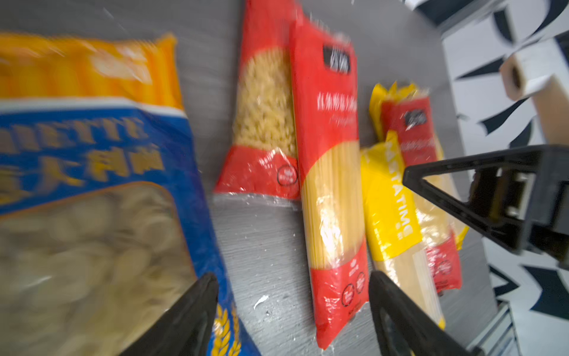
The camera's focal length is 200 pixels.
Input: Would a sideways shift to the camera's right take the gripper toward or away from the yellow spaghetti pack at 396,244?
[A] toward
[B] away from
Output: A
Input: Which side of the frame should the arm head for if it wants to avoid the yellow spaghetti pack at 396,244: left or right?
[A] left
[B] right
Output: A
